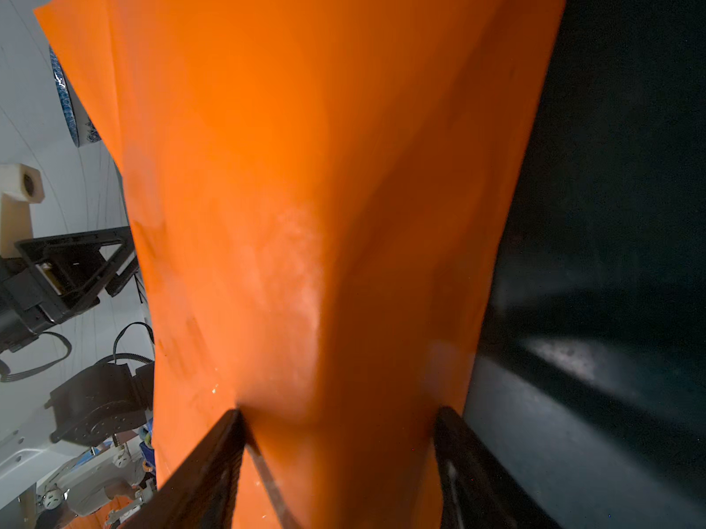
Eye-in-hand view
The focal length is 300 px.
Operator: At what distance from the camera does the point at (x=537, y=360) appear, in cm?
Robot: ~10.2 centimetres
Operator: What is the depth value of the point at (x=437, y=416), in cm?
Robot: ~9.7 centimetres
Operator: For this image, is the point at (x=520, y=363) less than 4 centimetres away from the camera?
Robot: no
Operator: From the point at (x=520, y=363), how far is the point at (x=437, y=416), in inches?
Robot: ~1.4 inches
